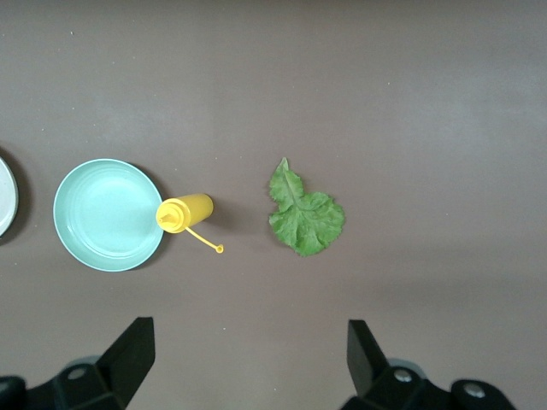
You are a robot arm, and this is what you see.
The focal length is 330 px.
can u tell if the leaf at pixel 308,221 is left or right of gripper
right

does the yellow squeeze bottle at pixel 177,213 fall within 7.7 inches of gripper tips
nope

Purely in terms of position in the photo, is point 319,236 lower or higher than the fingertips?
higher

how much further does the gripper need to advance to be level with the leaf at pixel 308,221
around 41.0 centimeters

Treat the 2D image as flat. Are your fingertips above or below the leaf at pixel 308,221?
below

